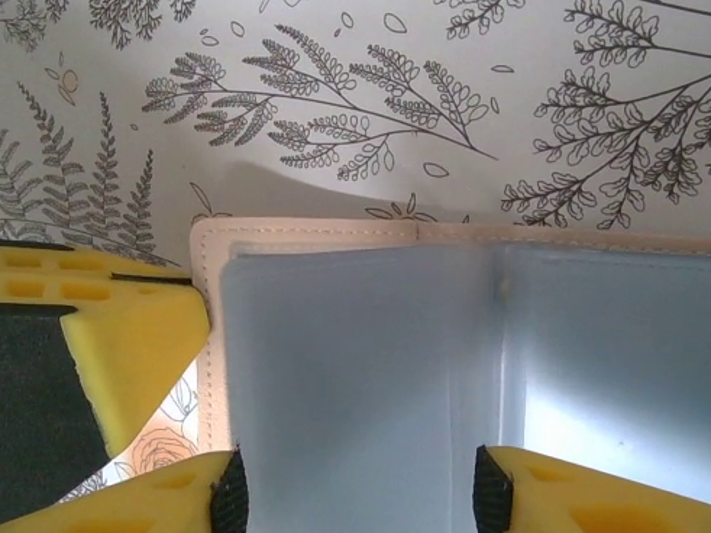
depth of the card holder seen at [655, 368] - 0.12 m
the card holder seen at [655, 368] L-R distance from jaws - 0.06 m to the right
